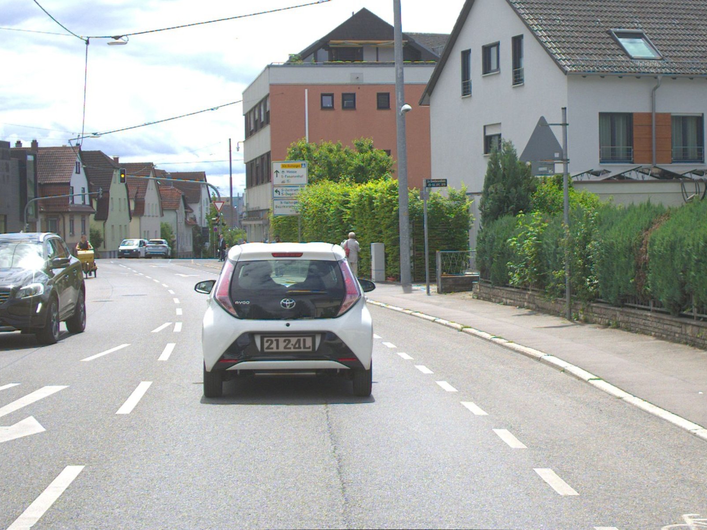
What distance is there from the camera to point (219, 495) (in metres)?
8.93

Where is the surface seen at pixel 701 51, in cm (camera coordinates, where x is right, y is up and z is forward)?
(1168, 711, 5061)

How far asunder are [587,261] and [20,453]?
1502cm

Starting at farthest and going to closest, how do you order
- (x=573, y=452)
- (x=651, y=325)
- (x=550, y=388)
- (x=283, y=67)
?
(x=283, y=67) > (x=651, y=325) > (x=550, y=388) > (x=573, y=452)

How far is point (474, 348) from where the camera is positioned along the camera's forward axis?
69.3 feet

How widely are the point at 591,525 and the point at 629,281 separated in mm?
14669

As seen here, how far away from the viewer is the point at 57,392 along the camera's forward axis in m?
15.1

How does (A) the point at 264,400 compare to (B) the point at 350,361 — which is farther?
(A) the point at 264,400

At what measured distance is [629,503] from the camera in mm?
8843

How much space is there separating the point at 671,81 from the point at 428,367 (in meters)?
33.5

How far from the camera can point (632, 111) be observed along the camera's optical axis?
48.9 m

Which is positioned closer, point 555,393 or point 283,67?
point 555,393

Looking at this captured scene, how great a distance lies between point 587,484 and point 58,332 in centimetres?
1404

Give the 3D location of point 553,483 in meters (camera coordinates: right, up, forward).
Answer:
(1.26, -1.37, 9.52)

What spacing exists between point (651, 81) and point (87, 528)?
43.2m

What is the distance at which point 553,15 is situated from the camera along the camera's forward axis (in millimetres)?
50965

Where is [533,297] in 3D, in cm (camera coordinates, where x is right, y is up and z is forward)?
(351, -64, 2952)

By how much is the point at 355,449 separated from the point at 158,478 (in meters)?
1.73

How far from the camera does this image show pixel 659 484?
9.51m

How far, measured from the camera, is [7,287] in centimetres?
2178

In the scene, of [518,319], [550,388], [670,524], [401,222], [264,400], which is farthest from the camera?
[401,222]

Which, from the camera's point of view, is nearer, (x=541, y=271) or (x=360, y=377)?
(x=360, y=377)

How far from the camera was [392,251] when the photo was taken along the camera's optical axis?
4671 cm
